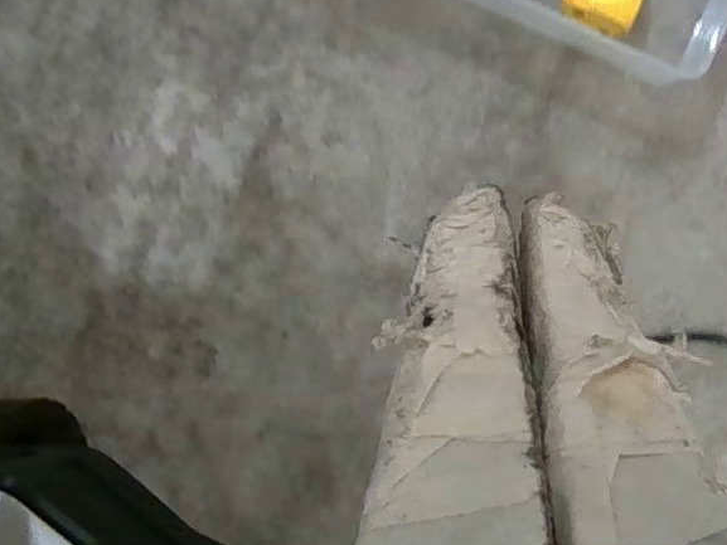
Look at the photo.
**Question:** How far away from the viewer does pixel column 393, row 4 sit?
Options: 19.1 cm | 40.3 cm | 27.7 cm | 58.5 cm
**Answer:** 58.5 cm

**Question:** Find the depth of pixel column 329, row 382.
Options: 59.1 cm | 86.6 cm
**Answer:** 59.1 cm

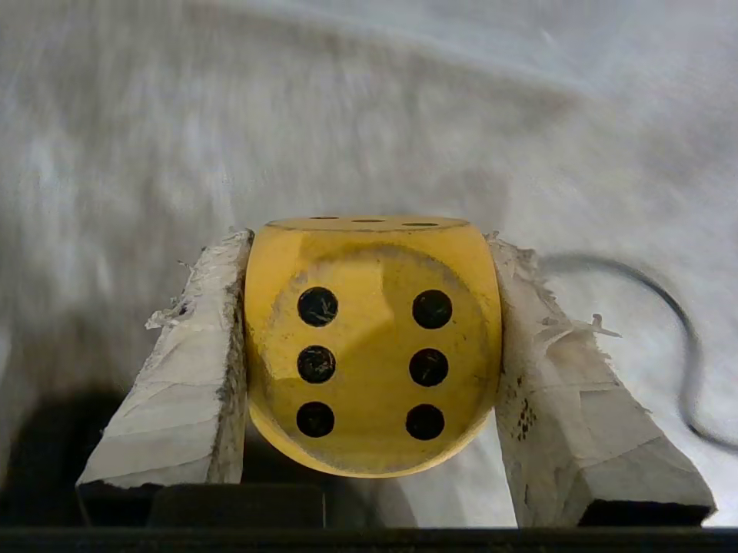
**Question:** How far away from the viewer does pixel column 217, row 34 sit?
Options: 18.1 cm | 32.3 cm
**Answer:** 32.3 cm

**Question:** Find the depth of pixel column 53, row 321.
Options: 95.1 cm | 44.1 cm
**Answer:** 44.1 cm

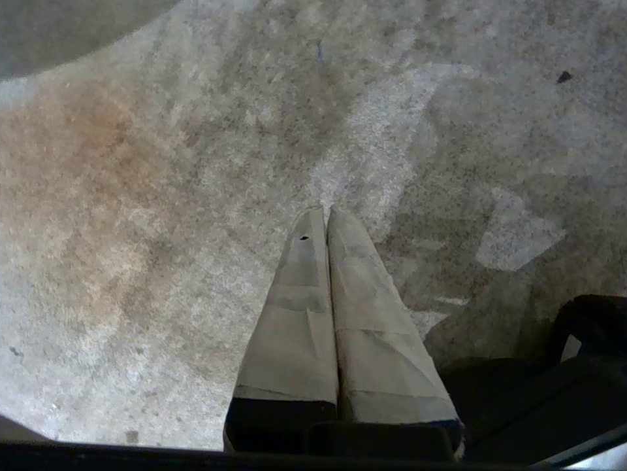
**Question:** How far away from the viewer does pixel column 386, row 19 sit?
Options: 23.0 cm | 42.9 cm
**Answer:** 42.9 cm

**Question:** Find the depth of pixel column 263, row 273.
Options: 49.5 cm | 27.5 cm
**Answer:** 49.5 cm

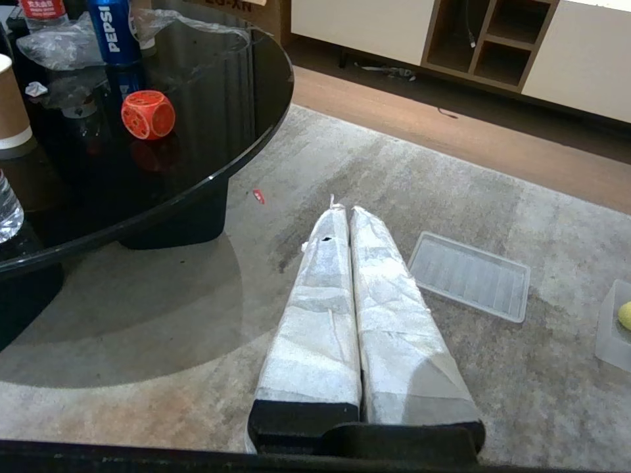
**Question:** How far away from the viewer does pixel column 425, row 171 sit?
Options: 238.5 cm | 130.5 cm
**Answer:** 130.5 cm

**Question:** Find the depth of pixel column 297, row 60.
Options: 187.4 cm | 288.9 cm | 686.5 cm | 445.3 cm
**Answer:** 187.4 cm

